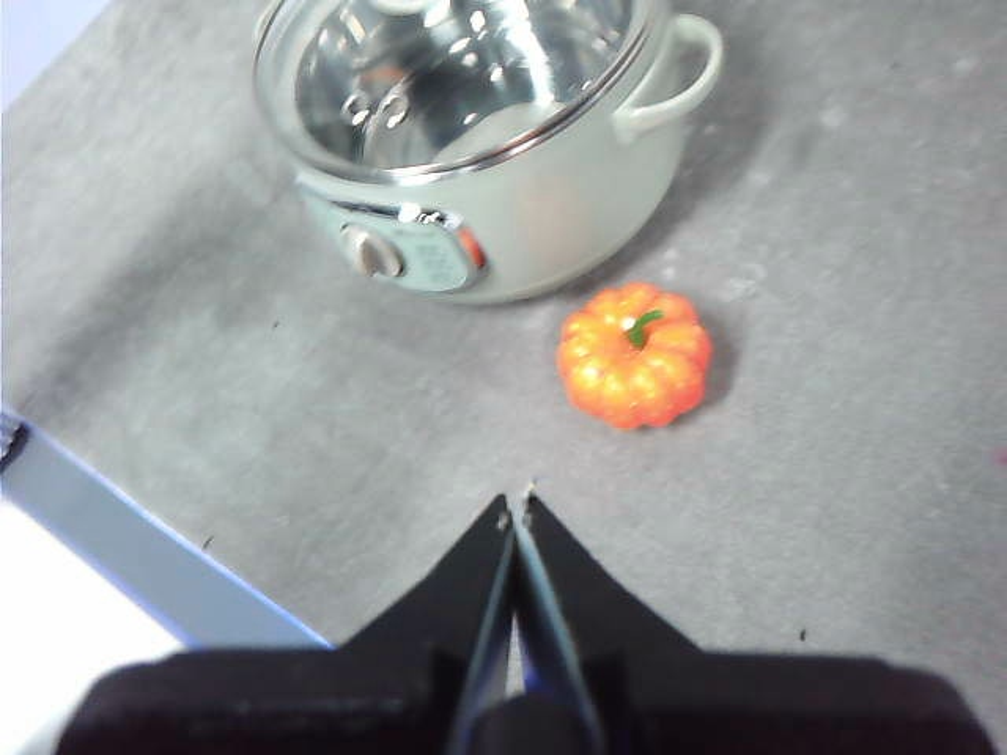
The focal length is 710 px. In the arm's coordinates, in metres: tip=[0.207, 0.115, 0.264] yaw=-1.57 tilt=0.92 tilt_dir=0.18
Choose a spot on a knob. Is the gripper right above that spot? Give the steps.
Knob: pixel (372, 252)
Where the gripper would land: (625, 687)
Offset right in the image ≈ -0.119 m
Offset up in the image ≈ 0.215 m
Image right, in the arm's axes = (cos(yaw), sin(yaw)) = (cos(-1.57), sin(-1.57)) = (0.001, -1.000)
Image up, in the arm's axes = (-sin(yaw), cos(yaw)) = (1.000, 0.001)
Move = offset right × image right + offset up × image up = -0.119 × (0.001, -1.000) + 0.215 × (1.000, 0.001) = (0.215, 0.119) m
Target = tip + move = (0.207, 0.115) + (0.215, 0.119) = (0.422, 0.234) m
Length of the move = √(0.215² + 0.119²) = 0.246 m
Lined up (within 0.02 m)? 0.246 ≥ 0.02, so no
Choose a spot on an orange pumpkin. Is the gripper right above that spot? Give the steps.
Orange pumpkin: pixel (634, 353)
Where the gripper would land: (625, 687)
Offset right in the image ≈ 0.020 m
Offset up in the image ≈ 0.154 m
Image right, in the arm's axes = (cos(yaw), sin(yaw)) = (cos(-1.57), sin(-1.57)) = (0.001, -1.000)
Image up, in the arm's axes = (-sin(yaw), cos(yaw)) = (1.000, 0.001)
Move = offset right × image right + offset up × image up = 0.020 × (0.001, -1.000) + 0.154 × (1.000, 0.001) = (0.154, -0.020) m
Target = tip + move = (0.207, 0.115) + (0.154, -0.020) = (0.361, 0.095) m
Length of the move = √(0.154² + (-0.020)²) = 0.155 m
Lined up (within 0.02 m)? 0.155 ≥ 0.02, so no
